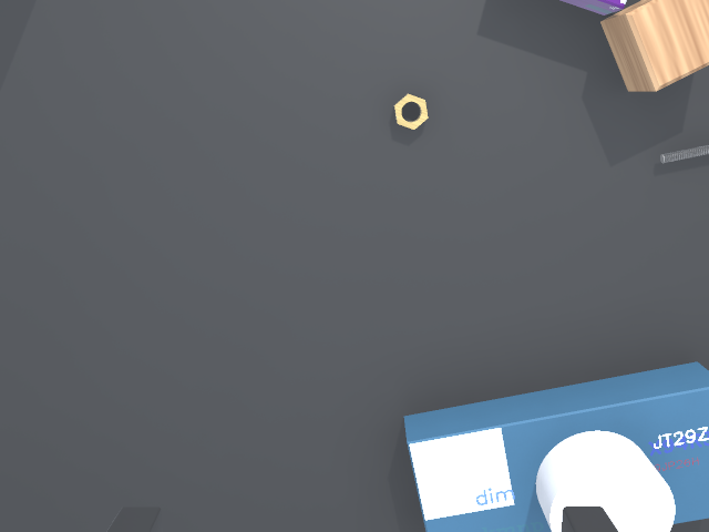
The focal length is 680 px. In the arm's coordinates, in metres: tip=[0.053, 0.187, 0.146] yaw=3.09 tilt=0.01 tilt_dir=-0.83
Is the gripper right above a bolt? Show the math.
Bolt: at (685, 154)
Where the gripper would land: (363, 319)
Offset right in the picture ≈ 0.134 m
Offset up in the picture ≈ 0.074 m
Picture right, in the arm's axes = (cos(yaw), sin(yaw)) = (cos(3.09), sin(3.09)) = (-0.999, 0.052)
Picture up, in the arm's axes = (-sin(yaw), cos(yaw)) = (-0.052, -0.999)
Move = offset right × picture right + offset up × picture up = 0.134 × (-0.999, 0.052) + 0.074 × (-0.052, -0.999) = (-0.138, -0.067) m
Goal = tip + move = (0.053, 0.187) + (-0.138, -0.067) = (-0.085, 0.120) m
Length of the move = √((-0.138)² + (-0.067)²) = 0.153 m
Lined up (within 0.02 m)? 0.153 ≥ 0.02, so no
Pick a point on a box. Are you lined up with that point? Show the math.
Box: at (516, 433)
Where the gripper would land: (363, 319)
Offset right in the picture ≈ 0.066 m
Offset up in the picture ≈ -0.044 m
Picture right, in the arm's axes = (cos(yaw), sin(yaw)) = (cos(3.09), sin(3.09)) = (-0.999, 0.052)
Picture up, in the arm's axes = (-sin(yaw), cos(yaw)) = (-0.052, -0.999)
Move = offset right × picture right + offset up × picture up = 0.066 × (-0.999, 0.052) + (-0.044) × (-0.052, -0.999) = (-0.064, 0.047) m
Goal = tip + move = (0.053, 0.187) + (-0.064, 0.047) = (-0.011, 0.234) m
Length of the move = √((-0.064)² + 0.047²) = 0.079 m
Lined up (within 0.02 m)? 0.079 ≥ 0.02, so no
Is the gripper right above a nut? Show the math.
Nut: at (419, 119)
Where the gripper would land: (363, 319)
Offset right in the picture ≈ 0.023 m
Offset up in the picture ≈ 0.089 m
Picture right, in the arm's axes = (cos(yaw), sin(yaw)) = (cos(3.09), sin(3.09)) = (-0.999, 0.052)
Picture up, in the arm's axes = (-sin(yaw), cos(yaw)) = (-0.052, -0.999)
Move = offset right × picture right + offset up × picture up = 0.023 × (-0.999, 0.052) + 0.089 × (-0.052, -0.999) = (-0.028, -0.088) m
Goal = tip + move = (0.053, 0.187) + (-0.028, -0.088) = (0.025, 0.099) m
Length of the move = √((-0.028)² + (-0.088)²) = 0.092 m
Lined up (within 0.02 m)? 0.092 ≥ 0.02, so no
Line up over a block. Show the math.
Block: at (659, 41)
Where the gripper would land: (363, 319)
Offset right in the picture ≈ 0.110 m
Offset up in the picture ≈ 0.117 m
Picture right, in the arm's axes = (cos(yaw), sin(yaw)) = (cos(3.09), sin(3.09)) = (-0.999, 0.052)
Picture up, in the arm's axes = (-sin(yaw), cos(yaw)) = (-0.052, -0.999)
Move = offset right × picture right + offset up × picture up = 0.110 × (-0.999, 0.052) + 0.117 × (-0.052, -0.999) = (-0.116, -0.111) m
Goal = tip + move = (0.053, 0.187) + (-0.116, -0.111) = (-0.063, 0.076) m
Length of the move = √((-0.116)² + (-0.111)²) = 0.161 m
Already lined up (within 0.02 m)? 0.161 ≥ 0.02, so no
